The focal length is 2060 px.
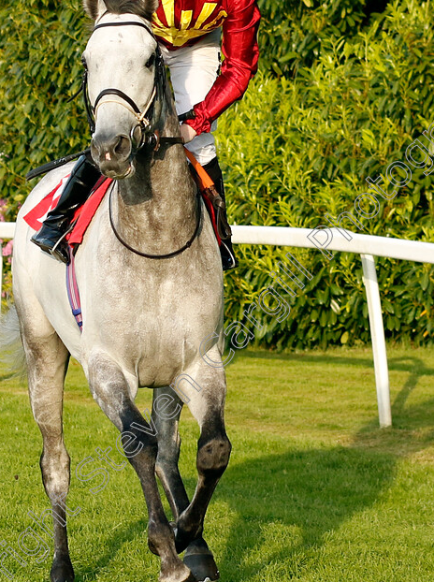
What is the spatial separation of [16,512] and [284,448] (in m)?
2.91

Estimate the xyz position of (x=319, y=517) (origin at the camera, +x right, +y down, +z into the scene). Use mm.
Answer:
(514, 1138, 10349)

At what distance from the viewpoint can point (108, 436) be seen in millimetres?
13353

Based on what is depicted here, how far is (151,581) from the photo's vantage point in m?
8.82

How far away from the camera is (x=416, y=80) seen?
17.1 m

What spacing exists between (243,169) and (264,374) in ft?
6.15

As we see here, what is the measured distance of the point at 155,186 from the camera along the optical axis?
7.63 metres

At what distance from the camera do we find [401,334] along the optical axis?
18480mm

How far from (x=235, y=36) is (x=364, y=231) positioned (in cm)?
893

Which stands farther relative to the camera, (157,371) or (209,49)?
(209,49)

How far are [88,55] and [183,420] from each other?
7773 mm

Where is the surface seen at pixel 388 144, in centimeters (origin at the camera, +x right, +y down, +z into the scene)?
(144, -122, 1720)

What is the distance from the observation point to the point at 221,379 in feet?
25.8

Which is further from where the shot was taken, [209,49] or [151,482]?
[209,49]

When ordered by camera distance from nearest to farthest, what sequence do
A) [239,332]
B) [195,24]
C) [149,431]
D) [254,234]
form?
[149,431], [195,24], [254,234], [239,332]

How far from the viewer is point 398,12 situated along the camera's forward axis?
57.5 feet

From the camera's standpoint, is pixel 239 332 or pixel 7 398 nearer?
pixel 7 398

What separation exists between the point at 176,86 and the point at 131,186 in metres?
1.69

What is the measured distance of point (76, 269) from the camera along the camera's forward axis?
8.62 m

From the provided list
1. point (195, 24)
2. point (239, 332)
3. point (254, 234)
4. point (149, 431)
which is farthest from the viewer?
point (239, 332)

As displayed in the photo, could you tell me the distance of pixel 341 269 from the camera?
57.7 ft

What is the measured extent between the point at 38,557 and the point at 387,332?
9596mm

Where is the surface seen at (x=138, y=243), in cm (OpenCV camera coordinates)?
(-29, -18, 771)
